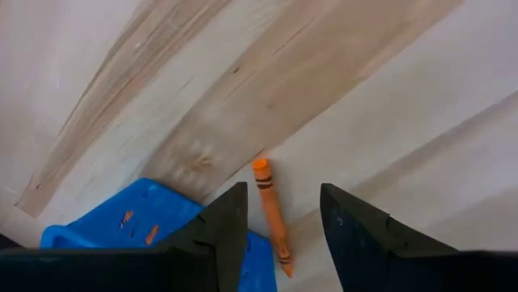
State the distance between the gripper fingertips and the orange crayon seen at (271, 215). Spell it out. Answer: Four centimetres.
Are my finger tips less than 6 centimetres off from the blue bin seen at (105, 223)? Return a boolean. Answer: False
